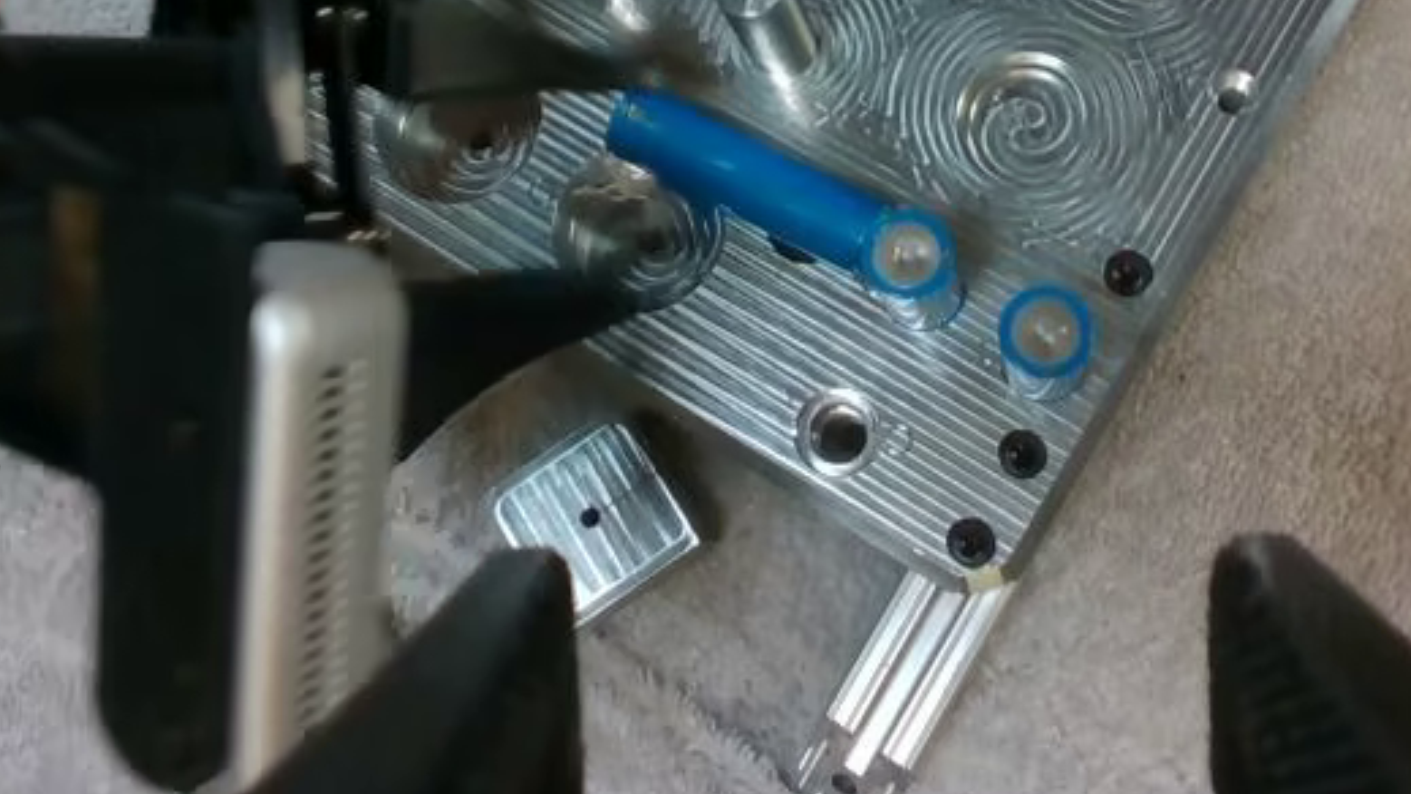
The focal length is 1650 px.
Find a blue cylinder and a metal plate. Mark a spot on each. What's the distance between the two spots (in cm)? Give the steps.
Blue cylinder: pixel (702, 159), depth ≈ 36.4 cm
Metal plate: pixel (990, 85), depth ≈ 37.8 cm
Gap in the image plane ≈ 6.7 cm
Depth gap = 37.8 - 36.4 = 1.4 cm
Distance = sqrt(gap in the image plane^2 + depth gap^2) = sqrt(6.7^2 + 1.4^2) = 6.8 cm
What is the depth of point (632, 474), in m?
0.399
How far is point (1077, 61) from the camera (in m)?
0.377
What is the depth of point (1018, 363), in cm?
31.8
